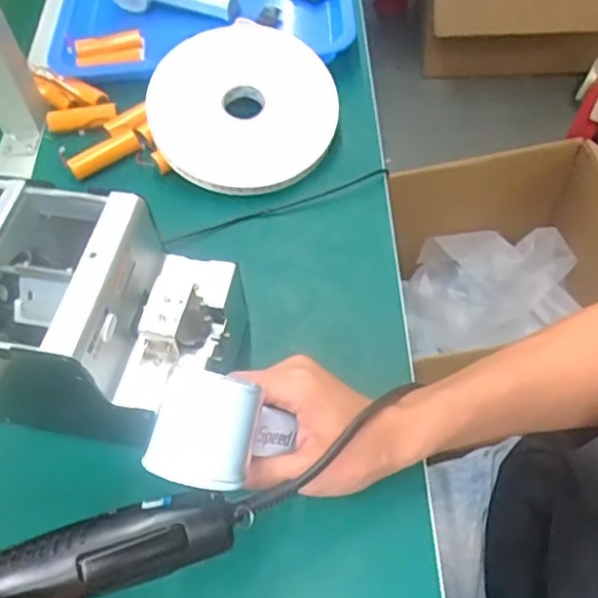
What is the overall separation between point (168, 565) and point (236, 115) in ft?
1.409

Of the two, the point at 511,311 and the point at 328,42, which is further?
the point at 511,311

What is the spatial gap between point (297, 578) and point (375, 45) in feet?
5.201

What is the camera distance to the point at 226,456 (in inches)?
13.66

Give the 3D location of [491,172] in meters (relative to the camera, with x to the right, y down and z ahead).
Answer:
(0.341, -0.223, 1.153)

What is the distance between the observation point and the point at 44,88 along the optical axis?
2.258 feet

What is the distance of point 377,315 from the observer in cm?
52.8

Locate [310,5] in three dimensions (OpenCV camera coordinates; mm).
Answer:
(13, -341, 755)

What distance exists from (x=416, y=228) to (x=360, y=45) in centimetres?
62.0

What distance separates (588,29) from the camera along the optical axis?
156.7 cm

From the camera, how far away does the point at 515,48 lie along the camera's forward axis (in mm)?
1657

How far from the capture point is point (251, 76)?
24.97 inches

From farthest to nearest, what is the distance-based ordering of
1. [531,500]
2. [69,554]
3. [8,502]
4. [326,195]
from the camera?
[326,195] > [531,500] > [8,502] > [69,554]

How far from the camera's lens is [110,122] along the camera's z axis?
0.653 metres

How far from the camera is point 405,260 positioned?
53.26 inches

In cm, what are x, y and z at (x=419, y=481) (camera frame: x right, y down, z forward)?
(8.3, 12.6, 45.0)

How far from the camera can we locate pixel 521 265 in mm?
1202

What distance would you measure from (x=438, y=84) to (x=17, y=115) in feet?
4.573

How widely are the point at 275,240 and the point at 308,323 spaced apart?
8.8cm

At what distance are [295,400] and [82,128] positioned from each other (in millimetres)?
416

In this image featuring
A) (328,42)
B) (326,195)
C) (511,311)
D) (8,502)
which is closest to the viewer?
(8,502)

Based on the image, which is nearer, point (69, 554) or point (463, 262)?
point (69, 554)

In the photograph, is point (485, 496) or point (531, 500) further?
point (485, 496)
